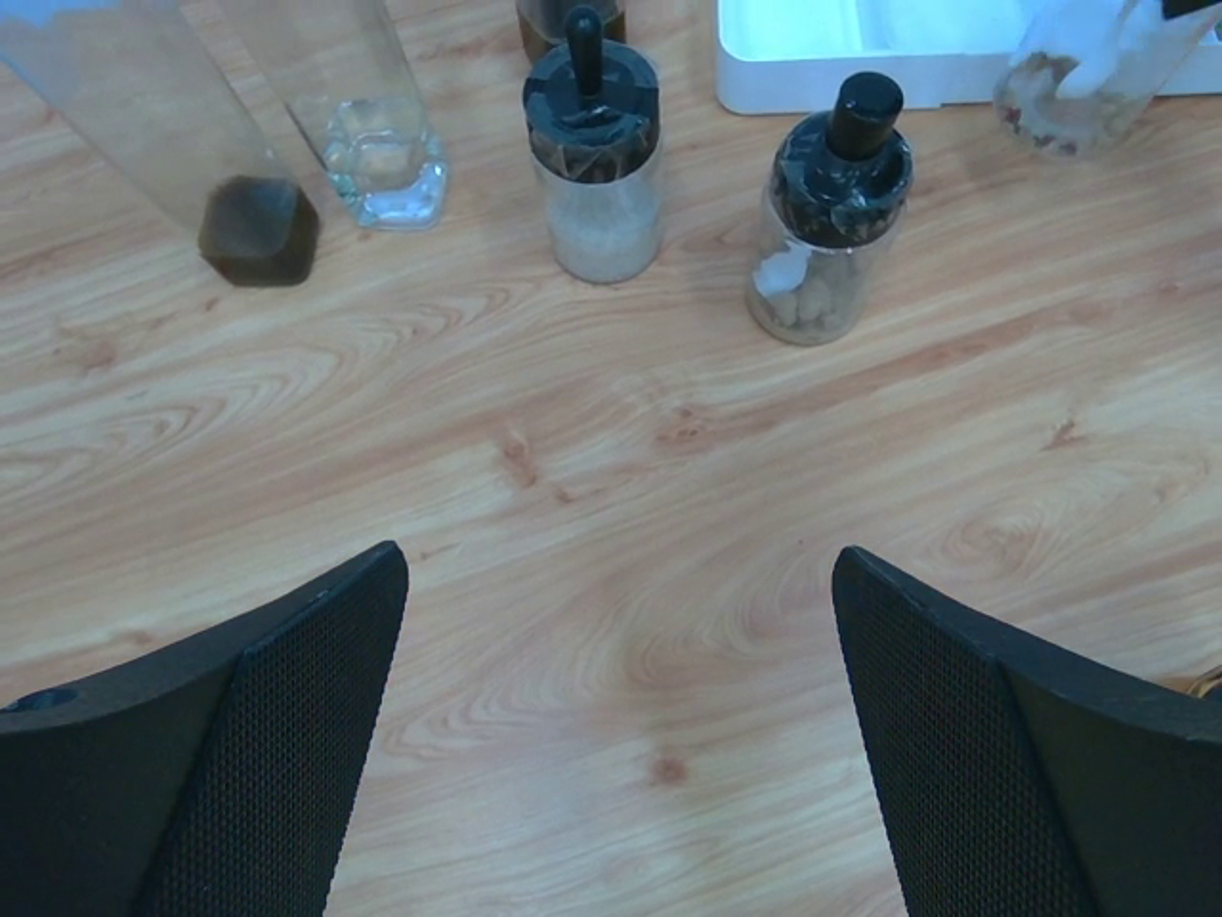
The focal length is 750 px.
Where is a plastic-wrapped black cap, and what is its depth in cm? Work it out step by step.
Position in the image: (592, 94)
Edge pixels: (539, 162), (639, 54)
Apparent size = sqrt((639 - 539)^2 + (162 - 54)^2) = 147 px
True size: about 6.5 cm
Depth = focal length * true size / apparent size = 750 * 6.5 / 147 = 33.2 cm
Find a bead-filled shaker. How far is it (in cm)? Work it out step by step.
Position in the image: (842, 167)
Edge pixels: (768, 187), (893, 226)
Apparent size = sqrt((893 - 768)^2 + (226 - 187)^2) = 131 px
True size: about 5.7 cm
Depth = focal length * true size / apparent size = 750 * 5.7 / 131 = 32.6 cm
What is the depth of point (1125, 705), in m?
0.072
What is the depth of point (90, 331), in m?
0.430
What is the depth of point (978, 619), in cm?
10.4
